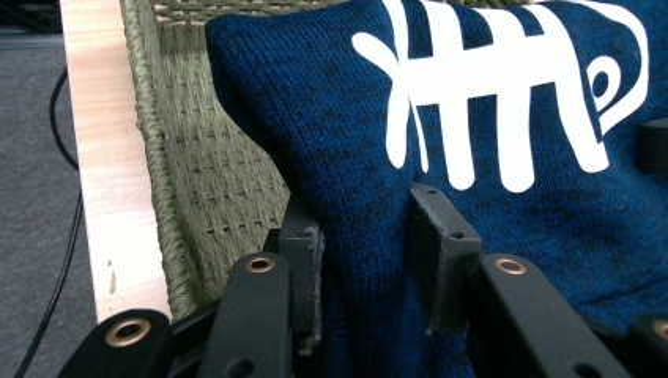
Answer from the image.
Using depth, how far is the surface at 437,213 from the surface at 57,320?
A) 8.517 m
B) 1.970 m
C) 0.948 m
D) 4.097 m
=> C
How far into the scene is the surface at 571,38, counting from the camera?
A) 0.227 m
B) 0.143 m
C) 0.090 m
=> B
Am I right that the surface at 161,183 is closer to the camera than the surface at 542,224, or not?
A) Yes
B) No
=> A
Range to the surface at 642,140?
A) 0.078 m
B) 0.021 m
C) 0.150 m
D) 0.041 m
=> C
